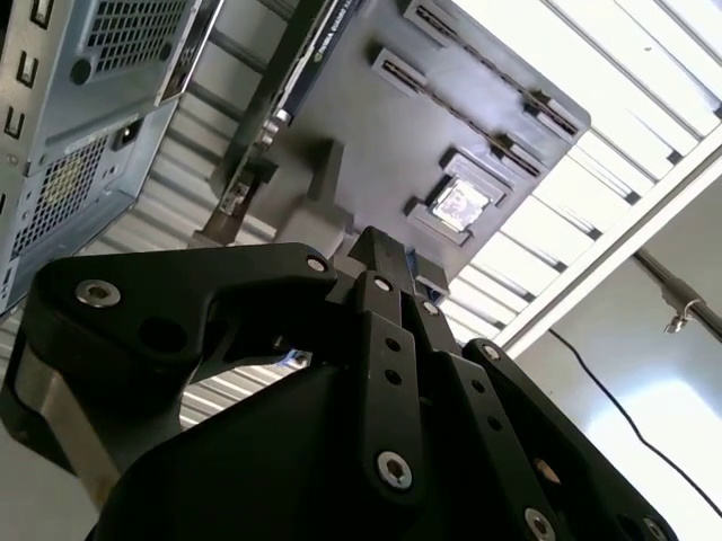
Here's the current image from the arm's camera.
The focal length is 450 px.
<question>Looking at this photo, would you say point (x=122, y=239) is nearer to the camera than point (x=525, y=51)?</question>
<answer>no</answer>
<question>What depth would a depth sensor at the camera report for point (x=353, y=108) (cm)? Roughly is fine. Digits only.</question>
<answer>32</answer>
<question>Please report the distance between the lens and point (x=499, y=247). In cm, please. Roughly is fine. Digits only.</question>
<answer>38</answer>
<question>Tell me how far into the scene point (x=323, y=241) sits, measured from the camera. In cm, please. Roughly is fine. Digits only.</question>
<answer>22</answer>
